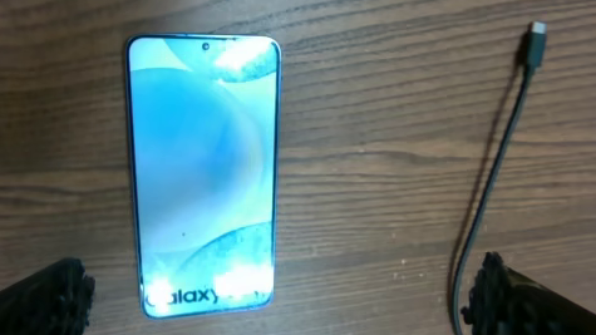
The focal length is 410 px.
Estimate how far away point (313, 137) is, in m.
0.234
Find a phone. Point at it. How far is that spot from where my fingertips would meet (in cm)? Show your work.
Where the fingertips would meet: at (283, 281), depth ≈ 9.5 cm
Phone: at (203, 78), depth ≈ 20.1 cm
Forward = object depth - fingertip depth = 20.1 - 9.5 = 10.6 cm
Right of the fingertips ≈ -4.0 cm
Down from the fingertips ≈ -6.3 cm
Total distance = √(forward² + right² + down²) = √(10.6² + (-4.0)² + (-6.3)²) = 13.0 cm
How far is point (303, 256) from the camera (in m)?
0.253
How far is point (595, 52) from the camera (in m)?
0.268
